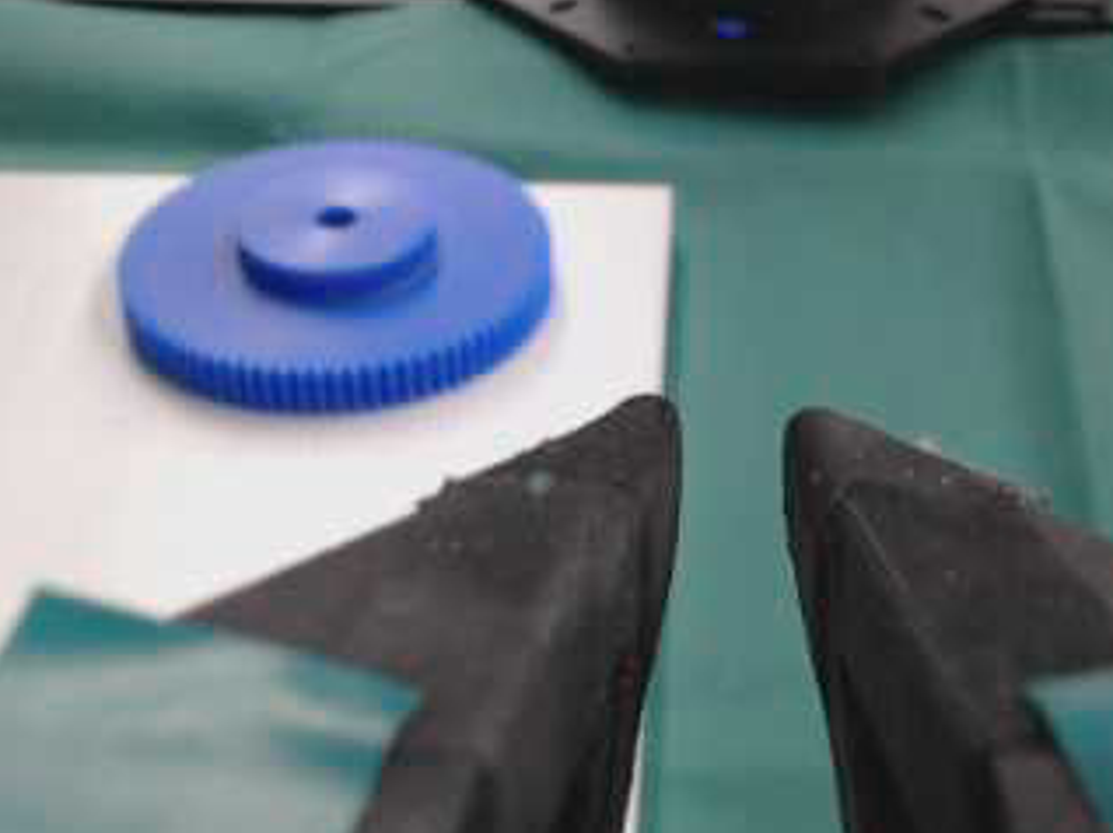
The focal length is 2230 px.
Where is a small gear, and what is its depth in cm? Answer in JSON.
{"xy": [323, 278], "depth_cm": 61.3}
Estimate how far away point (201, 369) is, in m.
0.603
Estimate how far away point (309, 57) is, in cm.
77.2
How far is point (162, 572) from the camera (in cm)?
54.3
